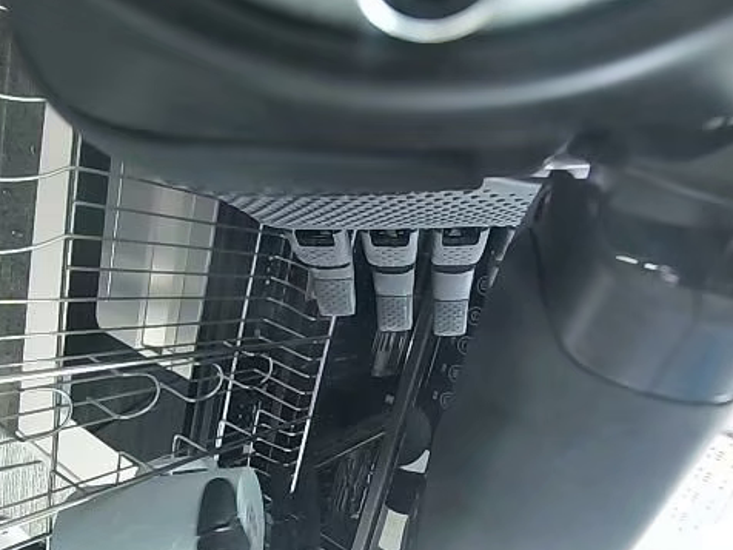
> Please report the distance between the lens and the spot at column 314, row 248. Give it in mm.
Estimated at 160 millimeters.
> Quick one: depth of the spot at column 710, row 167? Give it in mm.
Depth: 54 millimeters.
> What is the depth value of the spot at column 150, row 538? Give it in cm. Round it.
31 centimeters.
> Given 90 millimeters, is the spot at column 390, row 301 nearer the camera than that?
no
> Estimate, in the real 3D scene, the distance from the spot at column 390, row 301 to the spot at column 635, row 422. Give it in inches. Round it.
Approximately 5 inches.
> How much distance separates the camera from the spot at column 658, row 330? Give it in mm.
About 55 millimeters.
